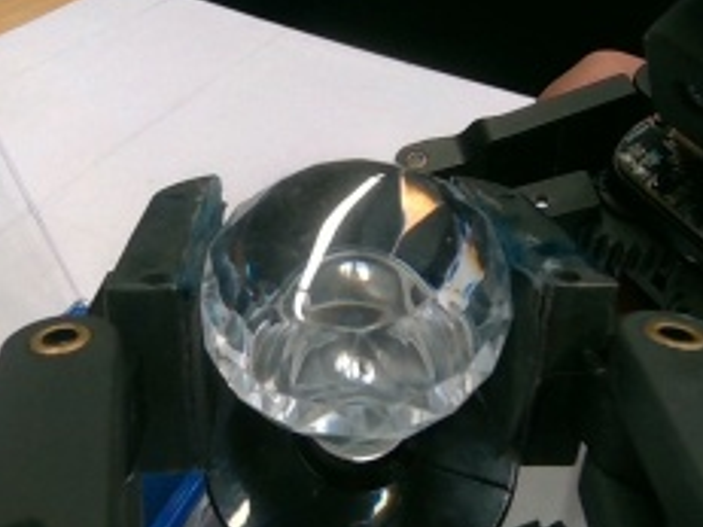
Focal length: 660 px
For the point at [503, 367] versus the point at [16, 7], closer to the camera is the point at [503, 367].
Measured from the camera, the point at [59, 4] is 52.2 centimeters away.
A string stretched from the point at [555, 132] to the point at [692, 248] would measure 3.8 centimeters.
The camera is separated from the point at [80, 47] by 43.3 centimeters.
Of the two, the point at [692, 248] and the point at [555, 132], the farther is the point at [555, 132].
